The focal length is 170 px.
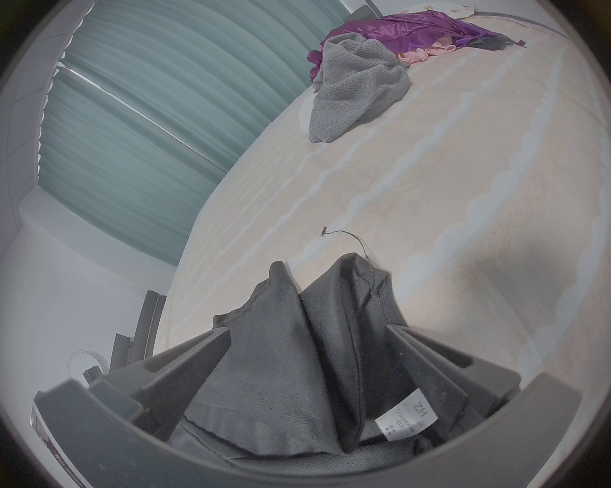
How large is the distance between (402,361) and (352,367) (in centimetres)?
3.0

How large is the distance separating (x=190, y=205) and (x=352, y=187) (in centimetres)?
187.5

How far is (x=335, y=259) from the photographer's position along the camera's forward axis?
0.455ft

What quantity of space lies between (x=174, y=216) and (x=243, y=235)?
1886mm

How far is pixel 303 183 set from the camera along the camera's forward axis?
23.3 centimetres

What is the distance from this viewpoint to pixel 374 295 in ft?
0.33

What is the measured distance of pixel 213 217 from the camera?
1.944ft

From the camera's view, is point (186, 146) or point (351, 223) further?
point (186, 146)

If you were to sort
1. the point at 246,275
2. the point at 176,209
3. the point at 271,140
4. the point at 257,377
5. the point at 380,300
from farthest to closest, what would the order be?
1. the point at 176,209
2. the point at 271,140
3. the point at 246,275
4. the point at 257,377
5. the point at 380,300

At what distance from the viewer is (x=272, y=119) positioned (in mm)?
1146

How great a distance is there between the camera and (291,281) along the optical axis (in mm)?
158

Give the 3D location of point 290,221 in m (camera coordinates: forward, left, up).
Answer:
(0.210, 0.018, 0.028)

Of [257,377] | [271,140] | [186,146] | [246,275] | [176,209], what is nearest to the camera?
[257,377]

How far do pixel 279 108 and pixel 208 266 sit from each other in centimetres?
132.4

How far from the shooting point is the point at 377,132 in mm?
173

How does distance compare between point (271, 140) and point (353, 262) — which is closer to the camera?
point (353, 262)

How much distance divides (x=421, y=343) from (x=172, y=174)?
6.212ft

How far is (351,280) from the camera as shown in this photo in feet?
0.36

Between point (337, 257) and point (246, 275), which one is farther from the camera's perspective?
point (246, 275)

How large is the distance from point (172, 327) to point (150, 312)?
1.94 m

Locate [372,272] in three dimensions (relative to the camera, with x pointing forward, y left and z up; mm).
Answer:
(103, -42, -18)

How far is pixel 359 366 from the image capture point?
82 mm

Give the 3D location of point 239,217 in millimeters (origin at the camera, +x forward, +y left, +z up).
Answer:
(357, 143, 58)
